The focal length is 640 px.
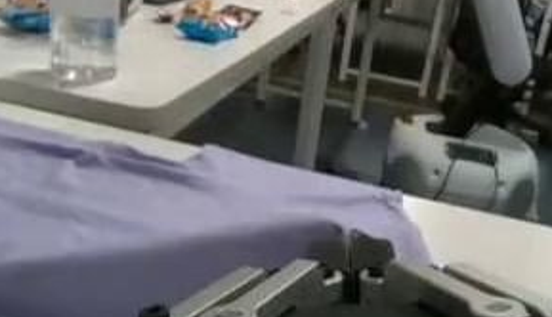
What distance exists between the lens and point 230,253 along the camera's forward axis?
43.5cm

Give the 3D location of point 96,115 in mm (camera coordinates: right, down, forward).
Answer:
(-181, -44, 681)

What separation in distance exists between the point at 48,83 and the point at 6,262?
1.170 ft

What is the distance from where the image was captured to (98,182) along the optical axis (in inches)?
20.13

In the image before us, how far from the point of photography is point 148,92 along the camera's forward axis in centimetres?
71.5

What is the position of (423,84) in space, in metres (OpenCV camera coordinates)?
(0.907, -0.452, 3.808)

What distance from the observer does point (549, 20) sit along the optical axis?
140.98 inches

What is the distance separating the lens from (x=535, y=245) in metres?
0.49

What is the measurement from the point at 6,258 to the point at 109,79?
1.230 ft

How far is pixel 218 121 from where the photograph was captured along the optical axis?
2988mm

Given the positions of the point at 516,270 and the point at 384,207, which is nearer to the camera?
the point at 516,270

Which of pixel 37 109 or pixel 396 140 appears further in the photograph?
pixel 396 140

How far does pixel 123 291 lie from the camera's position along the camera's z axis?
0.39 meters

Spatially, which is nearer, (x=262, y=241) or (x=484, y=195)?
(x=262, y=241)

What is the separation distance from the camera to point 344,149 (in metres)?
2.86

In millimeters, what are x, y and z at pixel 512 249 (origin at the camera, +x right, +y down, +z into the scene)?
(189, 72, 485)

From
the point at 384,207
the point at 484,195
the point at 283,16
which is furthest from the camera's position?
the point at 484,195

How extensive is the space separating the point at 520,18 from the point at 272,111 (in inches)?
56.94

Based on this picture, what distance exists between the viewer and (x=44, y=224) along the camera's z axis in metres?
0.45

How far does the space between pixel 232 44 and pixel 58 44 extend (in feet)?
1.09

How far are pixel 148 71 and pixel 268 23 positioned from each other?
43.7 centimetres

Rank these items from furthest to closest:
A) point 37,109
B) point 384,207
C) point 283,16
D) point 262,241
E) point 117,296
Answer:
point 283,16 > point 37,109 > point 384,207 > point 262,241 > point 117,296

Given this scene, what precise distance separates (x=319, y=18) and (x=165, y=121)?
857 mm
